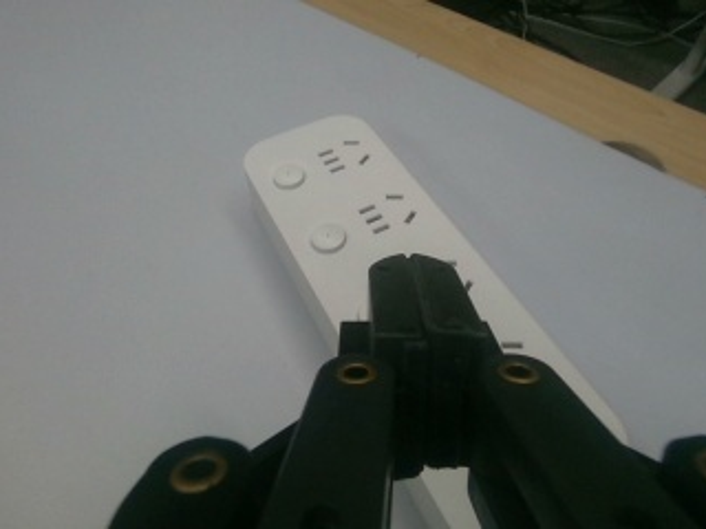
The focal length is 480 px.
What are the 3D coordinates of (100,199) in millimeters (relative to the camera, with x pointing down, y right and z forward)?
(-35, -137, 260)

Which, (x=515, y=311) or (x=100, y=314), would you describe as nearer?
(x=515, y=311)

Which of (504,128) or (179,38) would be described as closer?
(504,128)

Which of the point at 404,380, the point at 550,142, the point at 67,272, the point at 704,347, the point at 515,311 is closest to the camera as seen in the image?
the point at 404,380

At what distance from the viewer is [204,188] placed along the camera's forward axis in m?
0.263

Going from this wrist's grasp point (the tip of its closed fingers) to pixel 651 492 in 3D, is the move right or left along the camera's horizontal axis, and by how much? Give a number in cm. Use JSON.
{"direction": "right", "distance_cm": 2.1}

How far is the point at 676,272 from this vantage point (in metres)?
0.225

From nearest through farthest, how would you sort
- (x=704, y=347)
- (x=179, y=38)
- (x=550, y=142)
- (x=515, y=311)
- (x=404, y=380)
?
(x=404, y=380), (x=515, y=311), (x=704, y=347), (x=550, y=142), (x=179, y=38)

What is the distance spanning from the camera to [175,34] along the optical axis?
13.96 inches

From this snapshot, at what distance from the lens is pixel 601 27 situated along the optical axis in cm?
149.6

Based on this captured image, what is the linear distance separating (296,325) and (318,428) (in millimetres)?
156

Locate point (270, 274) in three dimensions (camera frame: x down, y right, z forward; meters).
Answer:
(0.005, -0.039, 0.230)

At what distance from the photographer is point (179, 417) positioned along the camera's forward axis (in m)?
0.191

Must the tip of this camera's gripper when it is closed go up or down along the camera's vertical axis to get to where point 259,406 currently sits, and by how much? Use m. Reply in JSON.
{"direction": "down", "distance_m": 0.051}

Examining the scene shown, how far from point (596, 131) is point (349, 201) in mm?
184

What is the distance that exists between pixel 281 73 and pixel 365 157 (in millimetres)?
135

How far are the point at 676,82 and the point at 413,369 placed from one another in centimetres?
162.0

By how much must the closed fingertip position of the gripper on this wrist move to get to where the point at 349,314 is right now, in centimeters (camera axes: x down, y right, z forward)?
(1.2, -1.1, 6.8)

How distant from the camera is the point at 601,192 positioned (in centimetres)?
25.4

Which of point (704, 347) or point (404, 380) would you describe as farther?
point (704, 347)

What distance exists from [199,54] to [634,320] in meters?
0.318

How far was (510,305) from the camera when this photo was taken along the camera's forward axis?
18.0cm

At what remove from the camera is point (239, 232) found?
0.803 ft

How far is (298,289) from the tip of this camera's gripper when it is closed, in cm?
11.1

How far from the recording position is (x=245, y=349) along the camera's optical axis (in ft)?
0.682

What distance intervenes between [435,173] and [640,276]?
11.4 centimetres

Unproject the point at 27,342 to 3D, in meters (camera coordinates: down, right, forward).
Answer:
(0.035, -0.144, 0.211)
